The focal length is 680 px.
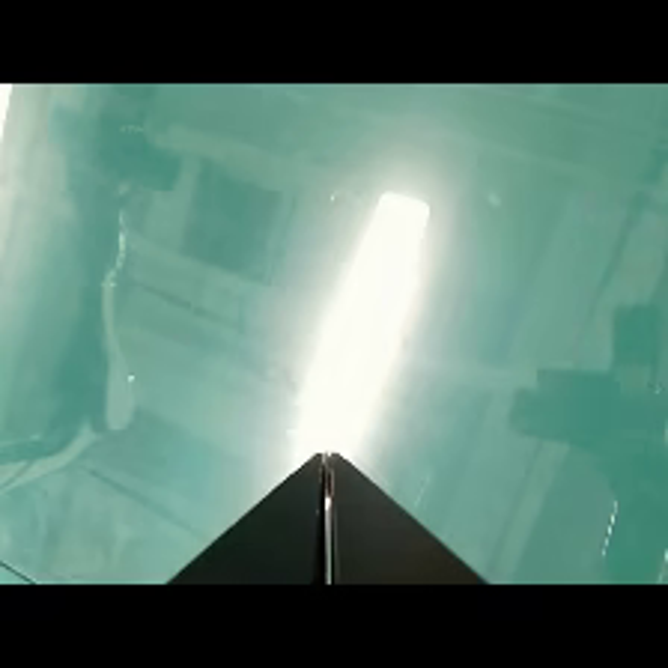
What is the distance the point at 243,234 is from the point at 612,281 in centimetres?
20.6

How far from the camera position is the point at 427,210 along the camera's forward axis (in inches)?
14.52

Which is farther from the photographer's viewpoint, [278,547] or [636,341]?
[636,341]

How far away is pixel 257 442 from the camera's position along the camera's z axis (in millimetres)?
421

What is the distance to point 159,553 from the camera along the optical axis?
45.8 centimetres

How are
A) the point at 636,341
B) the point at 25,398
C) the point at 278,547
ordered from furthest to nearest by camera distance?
the point at 25,398, the point at 636,341, the point at 278,547

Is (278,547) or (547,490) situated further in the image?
(547,490)

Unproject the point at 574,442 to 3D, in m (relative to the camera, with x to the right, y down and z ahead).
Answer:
(0.143, 0.036, 0.346)

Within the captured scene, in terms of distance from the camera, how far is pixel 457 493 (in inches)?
14.67

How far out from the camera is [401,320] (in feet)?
1.244

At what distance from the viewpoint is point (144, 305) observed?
0.446 m

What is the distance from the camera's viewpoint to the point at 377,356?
1.267 feet

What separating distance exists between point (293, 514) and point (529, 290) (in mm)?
262

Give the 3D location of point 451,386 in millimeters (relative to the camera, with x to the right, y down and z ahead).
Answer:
(87, 8, 369)

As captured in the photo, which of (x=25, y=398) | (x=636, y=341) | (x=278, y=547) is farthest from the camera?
(x=25, y=398)

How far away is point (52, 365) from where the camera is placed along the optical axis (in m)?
0.481

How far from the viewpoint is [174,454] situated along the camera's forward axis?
44.7cm

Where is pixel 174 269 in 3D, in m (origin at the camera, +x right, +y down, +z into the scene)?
(-0.074, -0.065, 0.435)

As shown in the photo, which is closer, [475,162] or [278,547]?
[278,547]

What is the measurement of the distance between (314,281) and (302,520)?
0.284m

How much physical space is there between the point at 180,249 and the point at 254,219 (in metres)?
0.055

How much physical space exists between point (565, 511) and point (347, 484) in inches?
9.71

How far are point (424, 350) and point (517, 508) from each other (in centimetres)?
9.6
